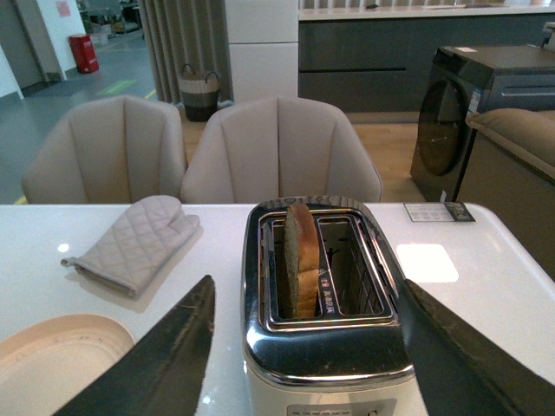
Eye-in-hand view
So how far away from us is the point at 54,364 in this picture? Roughly is fine. Reply in plain English. Answer: The range from the camera to the point at 54,364 is 447 mm.
Can you tell how far the point at 282,100 is from the camera? Roughly is fine. Reply in plain English. Answer: The point at 282,100 sits 902 mm from the camera.
Checking: how far is the point at 101,108 from my camera right now? Roughly is fine. Reply in plain English. Answer: From where the picture was taken, the point at 101,108 is about 952 mm away.
What's the camera's distance to the point at 498,316? Roughly is fine. Reply in plain English. Answer: The distance from the camera to the point at 498,316 is 518 mm.
